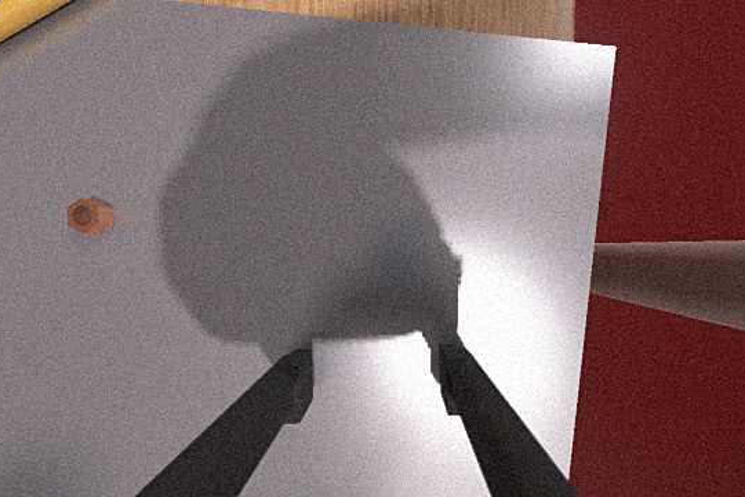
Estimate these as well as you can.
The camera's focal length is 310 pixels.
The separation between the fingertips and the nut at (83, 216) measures 14 centimeters.
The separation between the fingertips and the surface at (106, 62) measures 18 centimeters.
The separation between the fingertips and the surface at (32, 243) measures 16 centimeters.
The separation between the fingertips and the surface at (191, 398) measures 8 centimeters.
